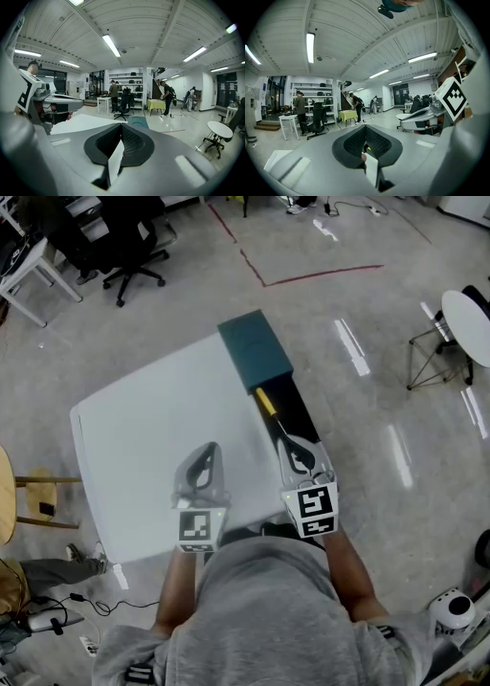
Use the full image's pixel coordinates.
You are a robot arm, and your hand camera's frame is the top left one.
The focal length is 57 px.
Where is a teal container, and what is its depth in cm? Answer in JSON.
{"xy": [138, 122], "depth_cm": 41.8}
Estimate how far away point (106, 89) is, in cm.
532.6
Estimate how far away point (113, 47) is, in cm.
156.0
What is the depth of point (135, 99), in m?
3.181
